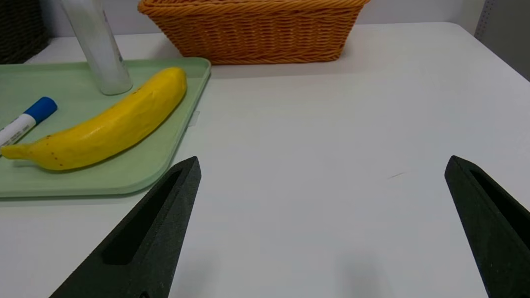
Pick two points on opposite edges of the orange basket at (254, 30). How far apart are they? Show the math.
True span ~ 23.9 cm
Opposite edges: (163, 32), (349, 32)
Span in pixels = 349 - 163 = 186 px
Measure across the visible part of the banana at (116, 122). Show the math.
True span ~ 16.0 cm
Opposite edges: (34, 163), (186, 89)
Span in pixels = sqrt((186 - 34)**2 + (163 - 89)**2) = 169 px
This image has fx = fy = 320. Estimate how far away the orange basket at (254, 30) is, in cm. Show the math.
Depth = focal length * true span / span in pixels = 320 * 23.9 / 186 = 41.1 cm
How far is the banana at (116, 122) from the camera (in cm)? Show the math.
Depth = focal length * true span / span in pixels = 320 * 16.0 / 169 = 30.3 cm
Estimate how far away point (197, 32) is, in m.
0.407
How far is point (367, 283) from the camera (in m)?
0.200
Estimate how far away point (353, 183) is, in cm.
26.5
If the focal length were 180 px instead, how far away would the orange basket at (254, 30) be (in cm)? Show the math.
Depth = focal length * true span / span in pixels = 180 * 23.9 / 186 = 23.1 cm
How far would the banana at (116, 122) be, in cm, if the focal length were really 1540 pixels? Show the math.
Depth = focal length * true span / span in pixels = 1540 * 16.0 / 169 = 145.8 cm
